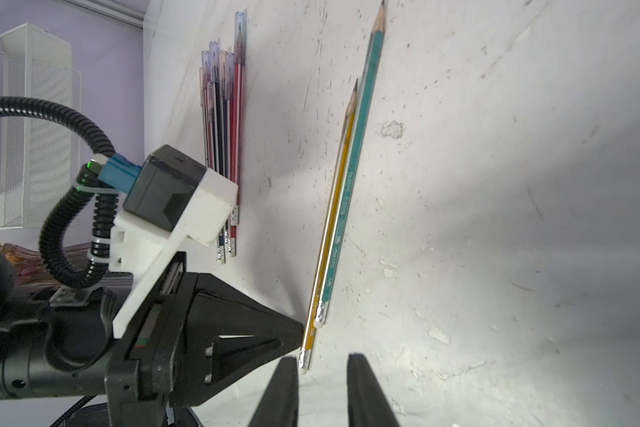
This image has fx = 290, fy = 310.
How far left or right of the fingertips is the yellow pencil in cm? Reply in plain English. -> It comes to 0.8 cm right.
Determine the axial distance between the fingertips and the yellow pencil. Answer in cm. Reply in plain English. -> Around 10.6 cm forward.
